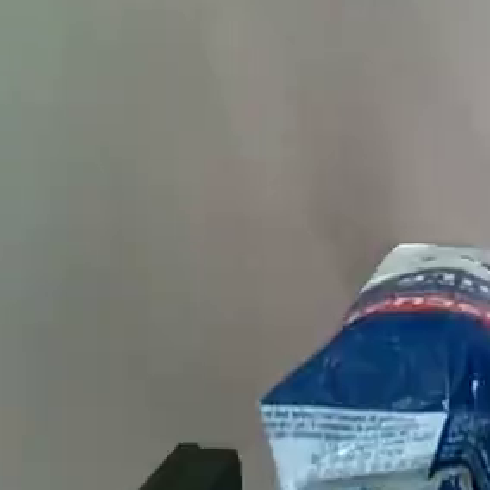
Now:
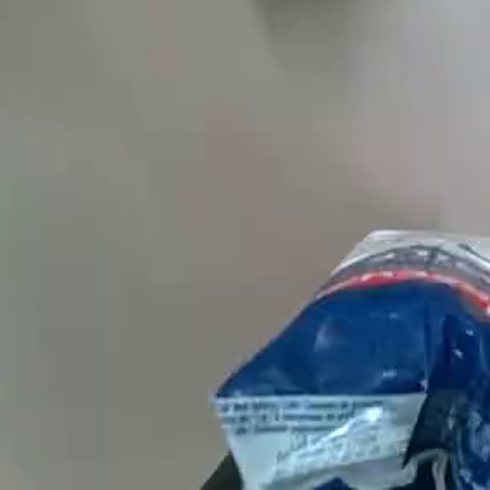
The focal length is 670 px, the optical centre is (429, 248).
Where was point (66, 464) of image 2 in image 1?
[82, 414]
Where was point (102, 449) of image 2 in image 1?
[139, 406]
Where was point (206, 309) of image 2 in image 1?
[353, 242]
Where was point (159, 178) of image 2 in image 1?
[347, 28]
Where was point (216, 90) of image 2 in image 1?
out of view
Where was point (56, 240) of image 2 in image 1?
[168, 84]
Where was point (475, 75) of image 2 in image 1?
out of view
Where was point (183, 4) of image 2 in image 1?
out of view
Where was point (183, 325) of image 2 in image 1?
[313, 256]
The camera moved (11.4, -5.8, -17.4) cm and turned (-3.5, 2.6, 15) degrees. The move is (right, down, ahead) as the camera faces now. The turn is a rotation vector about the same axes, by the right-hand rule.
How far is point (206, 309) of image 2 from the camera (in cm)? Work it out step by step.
In image 1: (353, 242)
Lens distortion: small
Without the rotation = (353, 242) rotated by (3.5, -2.6, -15) degrees = (318, 225)
Shift in x = 318 − 206 = 112 px
Pixels from centre = 318 − 429 = -111 px
Depth = (focal length × move right − pixels from centre × move ahead) / shift = (670 × 11.4 − (-111) × (-17.4)) / 112 = (7638 − 1931.4) / 112 = 5706.6 / 112 = 51.0 cm
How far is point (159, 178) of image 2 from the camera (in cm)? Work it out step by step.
In image 1: (347, 28)
Lens distortion: small
Without the rotation = (347, 28) rotated by (3.5, -2.6, -15) degrees = (253, 14)
Shift in y = 14 − 178 = -164 px
Pixels from centre = 14 − 248 = -234 px
Depth = (focal length × move down − pixels from centre × move ahead) / shift = (670 × (-5.8) − (-234) × (-17.4)) / (-164) = (-3886 − 4071.6) / (-164) = -7957.6 / (-164) = 48.5 cm
